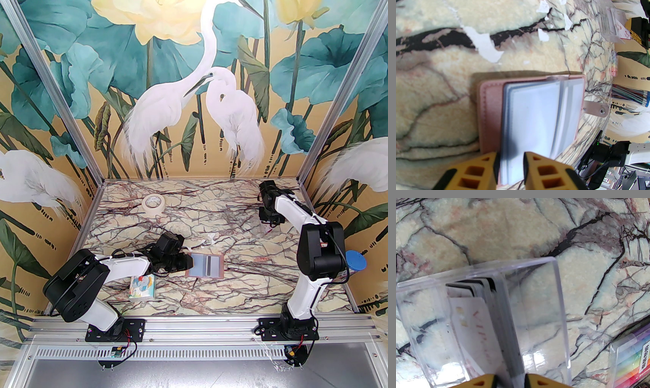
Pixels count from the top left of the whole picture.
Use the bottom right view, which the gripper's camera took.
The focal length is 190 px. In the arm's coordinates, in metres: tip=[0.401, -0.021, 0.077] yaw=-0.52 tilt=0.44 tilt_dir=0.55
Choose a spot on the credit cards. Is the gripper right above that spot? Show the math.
Credit cards: at (485, 318)
Going straight down, the gripper lands at: (517, 366)
Error right in the picture ≈ -0.014 m
Error up in the picture ≈ 0.029 m
Picture right, in the arm's axes = (cos(yaw), sin(yaw)) = (cos(-0.52), sin(-0.52)) = (0.868, -0.497)
Picture up, in the arm's axes = (-sin(yaw), cos(yaw)) = (0.497, 0.868)
Move = error right × picture right + error up × picture up = -0.014 × (0.868, -0.497) + 0.029 × (0.497, 0.868) = (0.002, 0.032) m
New position = tip + move = (0.401, -0.021) + (0.002, 0.032) = (0.403, 0.011) m
Length of the move = √(0.002² + 0.032²) = 0.032 m
Lined up (within 0.02 m)? 0.032 ≥ 0.02, so no
